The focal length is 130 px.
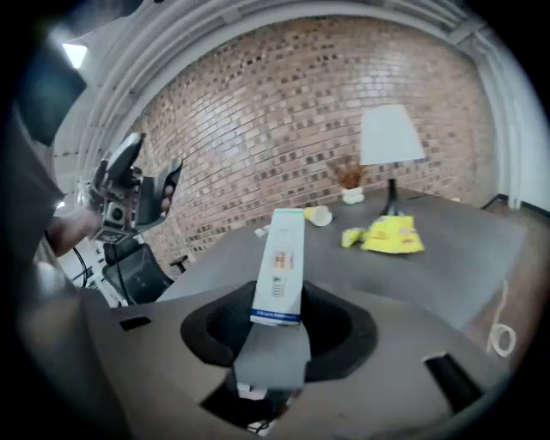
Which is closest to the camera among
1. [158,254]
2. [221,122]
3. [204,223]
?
[221,122]

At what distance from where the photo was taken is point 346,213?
1.819 feet

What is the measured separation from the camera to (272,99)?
70.6cm

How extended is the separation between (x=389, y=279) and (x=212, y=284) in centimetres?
47.3

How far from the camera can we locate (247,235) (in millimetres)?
715

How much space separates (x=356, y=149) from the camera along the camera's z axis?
2.413ft

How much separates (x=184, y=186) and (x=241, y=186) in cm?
58.5

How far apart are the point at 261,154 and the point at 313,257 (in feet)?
2.533

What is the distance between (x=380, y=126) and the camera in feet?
0.892

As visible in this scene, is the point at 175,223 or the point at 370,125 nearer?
the point at 370,125

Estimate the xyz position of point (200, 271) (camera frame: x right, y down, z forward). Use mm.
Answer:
(-310, 224, 475)

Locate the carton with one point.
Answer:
[278,263]

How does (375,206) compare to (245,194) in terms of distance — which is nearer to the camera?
(375,206)

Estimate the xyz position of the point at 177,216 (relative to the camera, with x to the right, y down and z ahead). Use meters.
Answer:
(-1.001, -0.014, 1.148)

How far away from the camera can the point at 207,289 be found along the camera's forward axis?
1.147ft

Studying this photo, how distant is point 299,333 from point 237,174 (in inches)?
38.14

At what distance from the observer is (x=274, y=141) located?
809mm

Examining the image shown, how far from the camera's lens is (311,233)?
49.9cm
